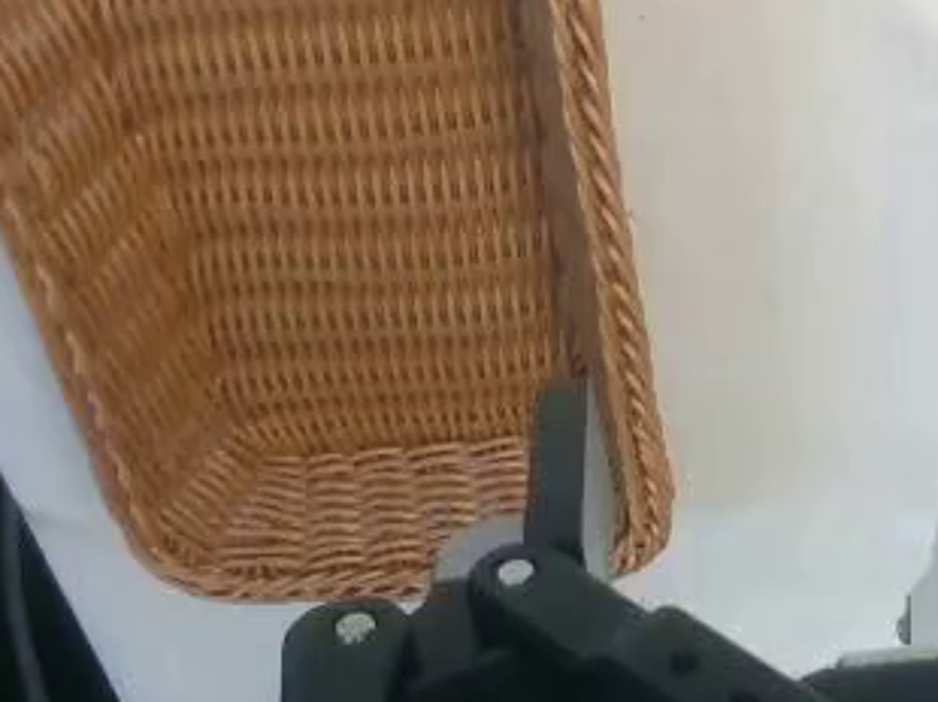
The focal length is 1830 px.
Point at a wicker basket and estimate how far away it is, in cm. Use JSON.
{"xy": [270, 170], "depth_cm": 58.9}
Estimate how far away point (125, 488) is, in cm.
62.7
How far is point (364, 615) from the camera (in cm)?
18.1
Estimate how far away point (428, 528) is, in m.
0.670
